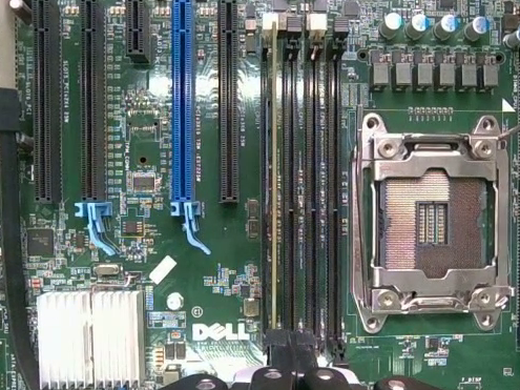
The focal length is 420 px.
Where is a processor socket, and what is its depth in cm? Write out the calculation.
Position in the image: (429, 192)
Edge pixels: (427, 135), (432, 313)
Apparent size = sqrt((432 - 427)^2 + (313 - 135)^2) = 178 px
Physical size ≈ 8.3 cm
Distance = focal length * physical size / apparent size = 420 * 8.3 / 178 = 19.6 cm
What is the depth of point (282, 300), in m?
0.190
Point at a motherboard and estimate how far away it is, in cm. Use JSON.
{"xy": [228, 149], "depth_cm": 18.9}
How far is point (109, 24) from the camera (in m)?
0.188
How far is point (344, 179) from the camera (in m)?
0.192
